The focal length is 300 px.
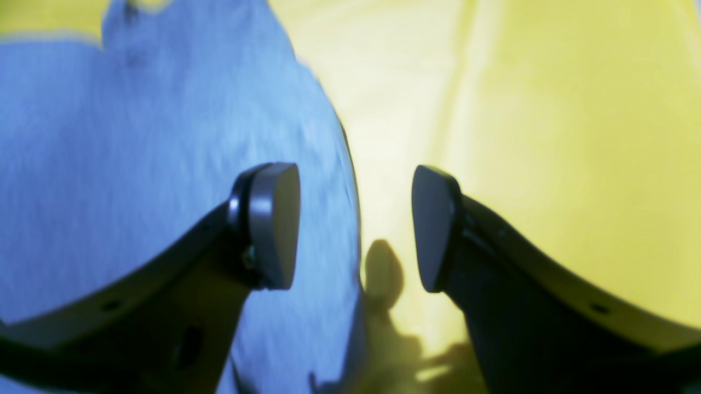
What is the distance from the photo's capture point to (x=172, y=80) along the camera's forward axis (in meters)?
0.27

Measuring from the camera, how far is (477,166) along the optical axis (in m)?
0.23

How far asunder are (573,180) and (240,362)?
27.4 centimetres

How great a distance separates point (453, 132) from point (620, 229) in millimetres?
135

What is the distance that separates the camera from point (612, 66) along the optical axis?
245mm

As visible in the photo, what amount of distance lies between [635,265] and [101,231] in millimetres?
402

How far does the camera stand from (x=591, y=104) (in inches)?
9.35

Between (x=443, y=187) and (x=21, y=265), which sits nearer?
(x=443, y=187)

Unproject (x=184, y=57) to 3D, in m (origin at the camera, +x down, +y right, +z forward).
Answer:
(-0.129, -0.154, 0.275)

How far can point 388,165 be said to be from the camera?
0.24 m

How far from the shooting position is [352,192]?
233 millimetres

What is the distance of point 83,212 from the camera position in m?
0.25

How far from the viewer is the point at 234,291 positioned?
3.30 inches

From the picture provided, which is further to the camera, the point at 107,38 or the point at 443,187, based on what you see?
the point at 107,38

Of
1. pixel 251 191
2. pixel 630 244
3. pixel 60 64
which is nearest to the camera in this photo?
pixel 251 191

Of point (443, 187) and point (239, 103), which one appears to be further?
point (239, 103)

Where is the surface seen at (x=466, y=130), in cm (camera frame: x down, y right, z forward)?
(-5.4, 9.2, 24.1)

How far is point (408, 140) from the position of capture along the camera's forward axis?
24.3cm

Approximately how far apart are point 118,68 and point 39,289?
204 mm

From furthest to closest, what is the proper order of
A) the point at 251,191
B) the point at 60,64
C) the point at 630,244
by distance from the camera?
the point at 60,64 → the point at 630,244 → the point at 251,191

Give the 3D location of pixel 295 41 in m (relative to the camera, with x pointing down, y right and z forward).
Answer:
(-0.144, -0.052, 0.276)

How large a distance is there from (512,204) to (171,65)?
1.037ft

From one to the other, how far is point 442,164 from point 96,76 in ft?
1.07
